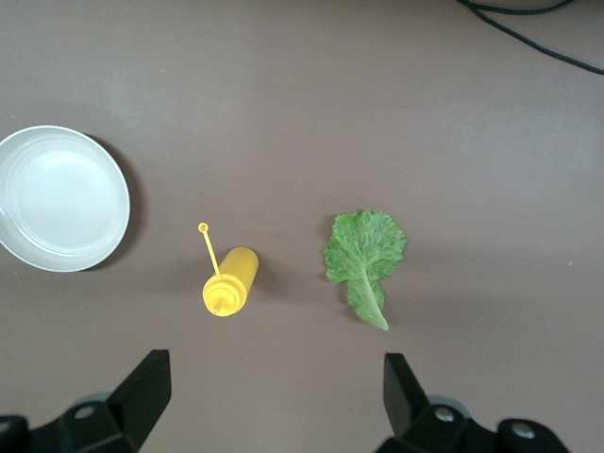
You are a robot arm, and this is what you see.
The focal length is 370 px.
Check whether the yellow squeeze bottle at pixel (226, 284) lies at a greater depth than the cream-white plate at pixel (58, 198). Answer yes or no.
No
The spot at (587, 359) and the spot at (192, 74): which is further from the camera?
The spot at (587, 359)
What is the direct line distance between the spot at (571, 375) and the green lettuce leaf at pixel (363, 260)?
39.5 centimetres
